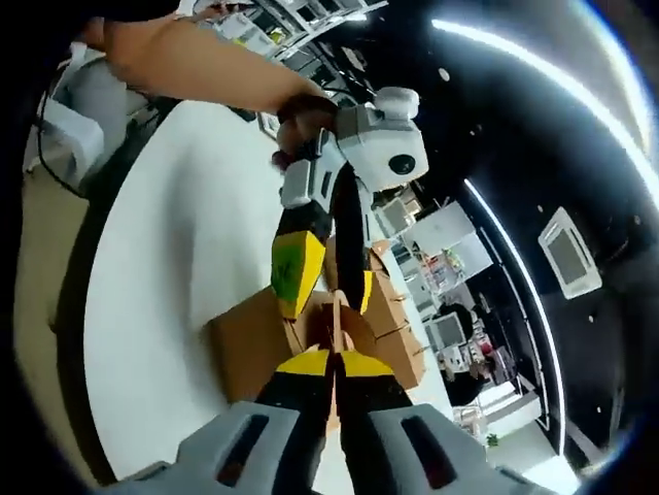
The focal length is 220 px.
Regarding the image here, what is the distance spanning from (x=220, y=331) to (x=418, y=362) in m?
0.29

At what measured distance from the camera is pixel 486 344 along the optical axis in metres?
4.17

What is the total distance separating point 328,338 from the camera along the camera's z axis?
13.3 cm

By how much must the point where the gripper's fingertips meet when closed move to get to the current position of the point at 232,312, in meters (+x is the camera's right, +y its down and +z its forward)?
(-0.085, -0.009, 0.013)

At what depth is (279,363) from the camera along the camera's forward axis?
111 millimetres

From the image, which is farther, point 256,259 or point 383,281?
point 383,281

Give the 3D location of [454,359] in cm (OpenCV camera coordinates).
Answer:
(159.2, 145.6, 228.6)

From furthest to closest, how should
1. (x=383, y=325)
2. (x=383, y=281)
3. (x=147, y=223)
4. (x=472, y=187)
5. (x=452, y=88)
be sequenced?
(x=472, y=187), (x=452, y=88), (x=383, y=281), (x=383, y=325), (x=147, y=223)

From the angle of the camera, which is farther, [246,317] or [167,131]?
[167,131]

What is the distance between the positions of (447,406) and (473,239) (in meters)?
3.70

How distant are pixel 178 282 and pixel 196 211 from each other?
8.3 cm

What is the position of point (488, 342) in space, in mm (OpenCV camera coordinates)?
(3981, 2413, 4177)

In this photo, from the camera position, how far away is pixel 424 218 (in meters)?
5.17

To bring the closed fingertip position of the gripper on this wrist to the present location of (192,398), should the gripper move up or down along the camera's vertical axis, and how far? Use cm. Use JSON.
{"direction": "down", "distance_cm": 4.7}

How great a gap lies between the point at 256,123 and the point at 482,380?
2.69 m

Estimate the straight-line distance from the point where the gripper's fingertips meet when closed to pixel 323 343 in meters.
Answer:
0.02

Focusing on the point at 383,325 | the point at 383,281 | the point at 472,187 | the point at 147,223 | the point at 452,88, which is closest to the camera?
the point at 147,223

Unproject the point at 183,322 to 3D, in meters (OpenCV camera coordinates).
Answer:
(-0.113, 0.055, 0.128)

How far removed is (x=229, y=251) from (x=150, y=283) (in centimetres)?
9.9

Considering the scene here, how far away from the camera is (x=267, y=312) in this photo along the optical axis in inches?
4.90

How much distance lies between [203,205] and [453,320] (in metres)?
2.70

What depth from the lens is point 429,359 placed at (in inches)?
30.88

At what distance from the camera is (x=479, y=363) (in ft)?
5.54

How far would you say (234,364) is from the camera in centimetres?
13.0

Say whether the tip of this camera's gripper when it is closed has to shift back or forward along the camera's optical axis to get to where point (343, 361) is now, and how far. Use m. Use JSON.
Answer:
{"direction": "back", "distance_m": 0.030}

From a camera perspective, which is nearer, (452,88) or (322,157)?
(322,157)

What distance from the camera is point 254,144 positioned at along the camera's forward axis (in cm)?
38.5
